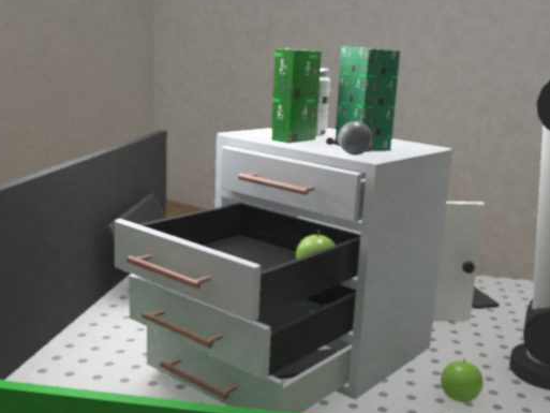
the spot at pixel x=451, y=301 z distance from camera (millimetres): 1442
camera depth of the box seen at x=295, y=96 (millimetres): 1159
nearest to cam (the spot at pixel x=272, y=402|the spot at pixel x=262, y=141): spot at pixel x=272, y=402
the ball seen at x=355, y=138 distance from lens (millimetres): 1057
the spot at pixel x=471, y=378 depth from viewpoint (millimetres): 1093
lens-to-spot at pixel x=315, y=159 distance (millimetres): 1097
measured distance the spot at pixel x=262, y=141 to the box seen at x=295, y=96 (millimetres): 102
